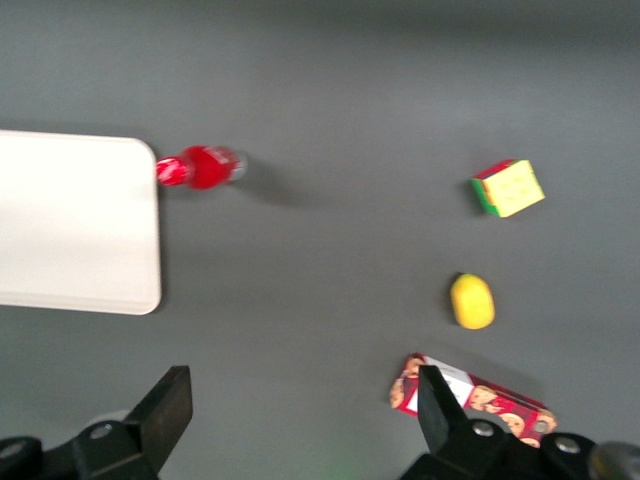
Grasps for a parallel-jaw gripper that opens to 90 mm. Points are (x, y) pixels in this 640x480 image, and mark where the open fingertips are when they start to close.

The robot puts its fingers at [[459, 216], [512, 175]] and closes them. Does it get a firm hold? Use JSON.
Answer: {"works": false, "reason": "finger_hits_object"}

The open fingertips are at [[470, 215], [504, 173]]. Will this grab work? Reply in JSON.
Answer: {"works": false, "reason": "finger_hits_object"}

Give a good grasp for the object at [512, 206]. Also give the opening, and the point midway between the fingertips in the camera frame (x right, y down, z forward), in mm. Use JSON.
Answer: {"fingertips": [[472, 201], [532, 169]], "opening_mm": 89, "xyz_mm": [241, -75, 520]}

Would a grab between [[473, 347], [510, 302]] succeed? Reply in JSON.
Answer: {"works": false, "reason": "misses"}

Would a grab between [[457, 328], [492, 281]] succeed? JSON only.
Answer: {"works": true}

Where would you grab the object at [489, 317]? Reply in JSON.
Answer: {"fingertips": [[445, 302], [493, 296]]}

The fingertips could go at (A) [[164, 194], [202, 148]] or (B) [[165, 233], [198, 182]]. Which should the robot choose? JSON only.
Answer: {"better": "A", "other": "slips"}

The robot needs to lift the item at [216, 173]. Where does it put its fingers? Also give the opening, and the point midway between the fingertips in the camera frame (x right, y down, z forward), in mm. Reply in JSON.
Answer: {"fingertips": [[181, 146], [188, 194]], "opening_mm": 50, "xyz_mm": [-147, -73, 404]}

